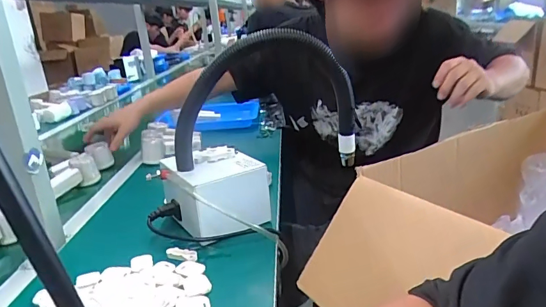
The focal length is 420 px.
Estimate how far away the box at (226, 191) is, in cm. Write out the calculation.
Edge pixels: (163, 192), (269, 192)
True span ≈ 17.5 cm
Span in pixels = 269 - 163 = 106 px
Depth = focal length · true span / span in pixels = 420 · 17.5 / 106 = 69.3 cm
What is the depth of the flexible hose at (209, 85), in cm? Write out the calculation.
Edge pixels: (179, 114), (355, 114)
True span ≈ 27.7 cm
Span in pixels = 355 - 179 = 176 px
Depth = focal length · true span / span in pixels = 420 · 27.7 / 176 = 66.1 cm
